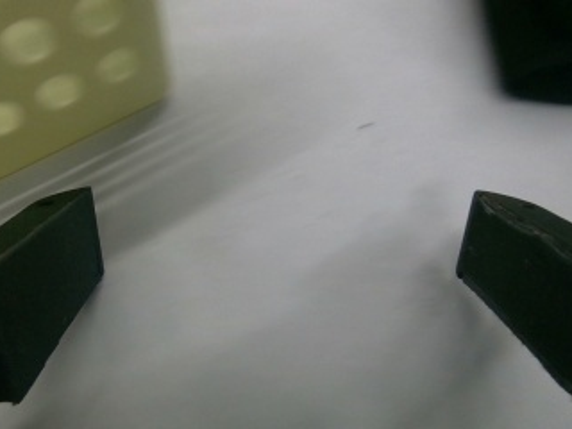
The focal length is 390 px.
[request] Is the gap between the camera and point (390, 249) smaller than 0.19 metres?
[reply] yes
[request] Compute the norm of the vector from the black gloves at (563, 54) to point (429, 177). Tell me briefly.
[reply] approx 0.072 metres
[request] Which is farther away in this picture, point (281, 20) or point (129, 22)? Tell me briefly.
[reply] point (281, 20)
